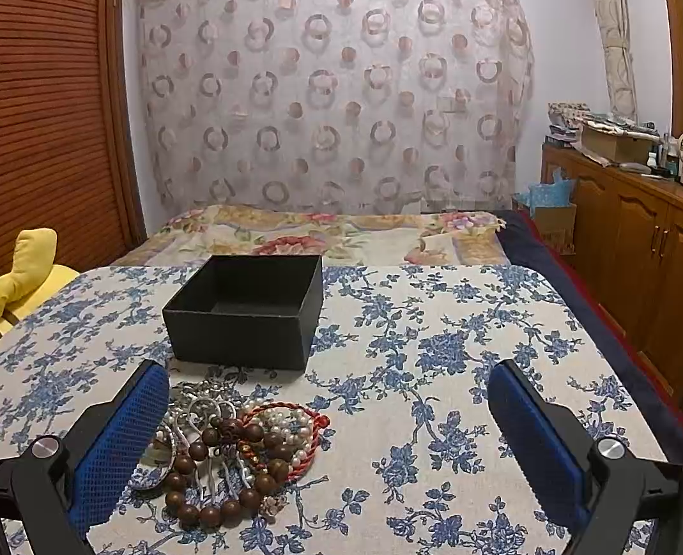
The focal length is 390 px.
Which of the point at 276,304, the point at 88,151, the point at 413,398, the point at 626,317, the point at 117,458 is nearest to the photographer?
the point at 117,458

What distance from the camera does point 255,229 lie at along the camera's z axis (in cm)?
149.3

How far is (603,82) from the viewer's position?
180.8 centimetres

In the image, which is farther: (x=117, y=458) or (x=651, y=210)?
(x=651, y=210)

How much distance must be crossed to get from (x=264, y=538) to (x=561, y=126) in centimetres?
235.6

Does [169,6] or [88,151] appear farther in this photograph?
[169,6]

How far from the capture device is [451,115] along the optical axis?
2.011m

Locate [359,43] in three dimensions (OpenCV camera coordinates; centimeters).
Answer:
(10.7, -127.7, 188.1)

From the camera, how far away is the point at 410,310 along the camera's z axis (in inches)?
16.67

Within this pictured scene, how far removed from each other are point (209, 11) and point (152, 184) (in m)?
1.150

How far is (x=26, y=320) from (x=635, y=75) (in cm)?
253.2

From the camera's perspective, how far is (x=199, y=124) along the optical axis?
2109 mm

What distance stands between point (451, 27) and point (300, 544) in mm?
2297

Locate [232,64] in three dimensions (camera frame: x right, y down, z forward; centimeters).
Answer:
(-61.9, -121.2, 194.7)

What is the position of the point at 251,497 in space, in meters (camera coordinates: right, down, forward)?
(-0.053, 0.135, 0.209)

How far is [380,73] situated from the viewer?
1.952 metres

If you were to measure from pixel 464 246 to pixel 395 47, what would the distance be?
1.305 meters

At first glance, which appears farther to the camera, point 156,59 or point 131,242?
point 156,59

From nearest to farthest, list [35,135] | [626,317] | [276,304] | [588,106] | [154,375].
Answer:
[154,375], [276,304], [35,135], [626,317], [588,106]

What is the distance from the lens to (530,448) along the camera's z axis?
3.15 inches

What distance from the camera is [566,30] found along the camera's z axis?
5.616 ft

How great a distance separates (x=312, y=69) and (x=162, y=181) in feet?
3.843

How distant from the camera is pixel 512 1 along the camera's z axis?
1.669 m
